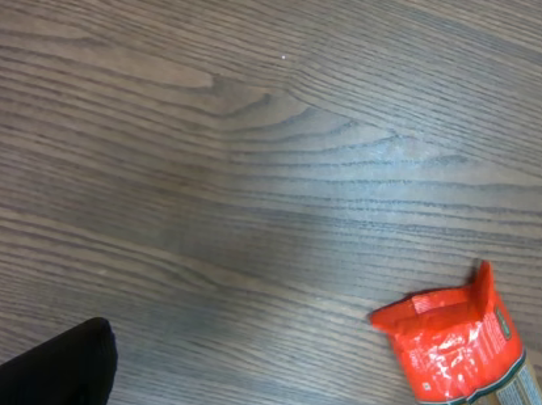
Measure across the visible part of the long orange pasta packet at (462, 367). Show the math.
True span: about 8.8 cm
Edges: (412, 389), (521, 343)
Apparent span = sqrt((521 - 412)^2 + (389 - 343)^2) = 118 px
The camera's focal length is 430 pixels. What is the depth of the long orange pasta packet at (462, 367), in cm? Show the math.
Depth = focal length * true span / apparent span = 430 * 8.8 / 118 = 32.1 cm
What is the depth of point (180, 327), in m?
0.289
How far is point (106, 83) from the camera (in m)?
0.280
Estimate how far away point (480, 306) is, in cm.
30.4
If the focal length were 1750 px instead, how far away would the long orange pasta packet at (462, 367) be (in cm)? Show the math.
Depth = focal length * true span / apparent span = 1750 * 8.8 / 118 = 130.5 cm
